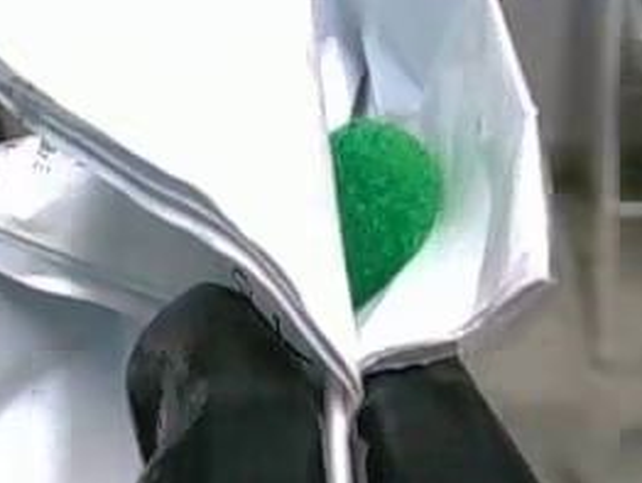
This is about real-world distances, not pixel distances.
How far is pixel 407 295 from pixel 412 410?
0.019 meters

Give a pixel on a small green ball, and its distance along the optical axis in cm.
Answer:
(381, 202), 10.1 cm

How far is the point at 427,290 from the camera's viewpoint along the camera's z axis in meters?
0.092

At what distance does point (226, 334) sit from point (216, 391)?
1.1cm

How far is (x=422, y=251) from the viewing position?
3.87 inches

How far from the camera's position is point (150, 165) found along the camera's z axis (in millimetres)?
83

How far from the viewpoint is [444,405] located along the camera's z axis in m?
0.075

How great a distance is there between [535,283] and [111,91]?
4.1cm

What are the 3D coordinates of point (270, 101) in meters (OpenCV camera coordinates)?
(-0.005, -0.012, 0.089)

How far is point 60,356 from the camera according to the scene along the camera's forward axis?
121 millimetres

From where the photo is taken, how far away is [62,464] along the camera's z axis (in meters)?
0.119

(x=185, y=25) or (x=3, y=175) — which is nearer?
(x=185, y=25)

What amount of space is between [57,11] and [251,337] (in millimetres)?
36

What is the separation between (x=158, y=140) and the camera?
8.4cm

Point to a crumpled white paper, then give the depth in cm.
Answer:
(231, 143), 8.6 cm

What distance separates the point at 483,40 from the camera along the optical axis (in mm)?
109

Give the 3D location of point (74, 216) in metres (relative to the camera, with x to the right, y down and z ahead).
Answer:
(-0.028, -0.003, 0.113)
